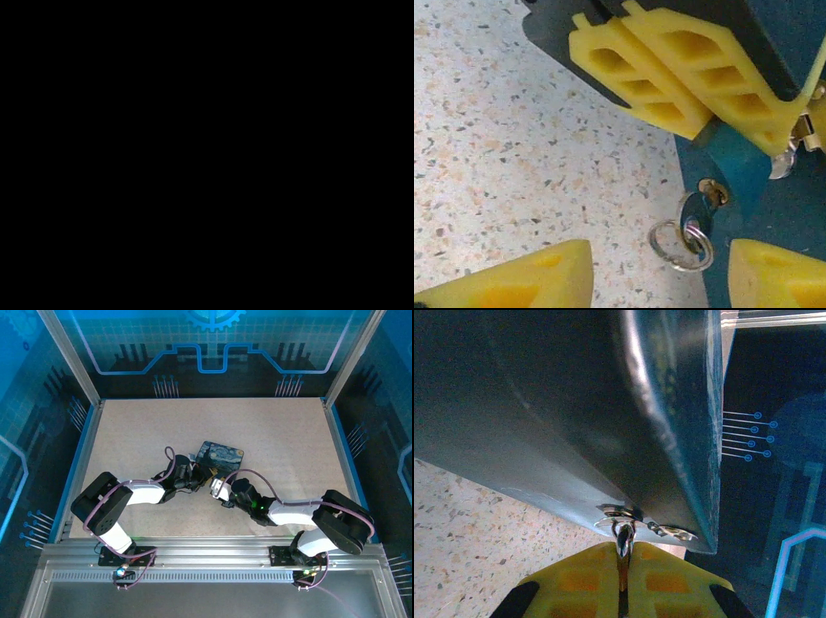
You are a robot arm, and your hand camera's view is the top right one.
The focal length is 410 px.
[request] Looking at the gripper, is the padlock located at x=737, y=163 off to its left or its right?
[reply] That's right.
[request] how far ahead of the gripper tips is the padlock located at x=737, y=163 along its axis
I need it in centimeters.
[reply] Something like 1.9 centimeters.
